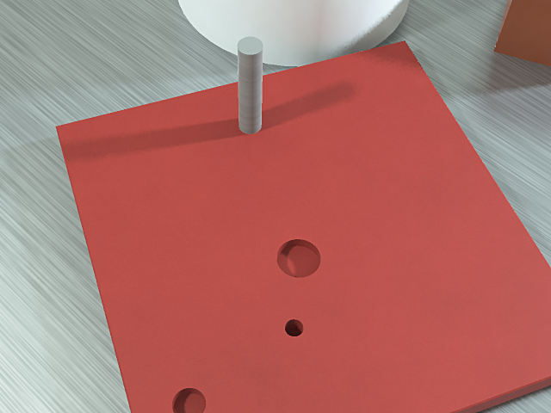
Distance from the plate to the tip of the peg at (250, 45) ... 43 millimeters
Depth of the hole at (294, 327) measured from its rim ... 8 millimeters
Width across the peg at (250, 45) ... 9 millimeters
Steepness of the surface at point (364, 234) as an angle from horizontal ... 0 deg
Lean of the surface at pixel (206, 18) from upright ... 0 deg
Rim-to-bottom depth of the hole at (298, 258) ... 5 millimeters
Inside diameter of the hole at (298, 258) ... 16 millimeters
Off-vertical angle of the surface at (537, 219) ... 90 deg
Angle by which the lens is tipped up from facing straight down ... 34 deg
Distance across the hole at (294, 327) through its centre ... 6 millimeters
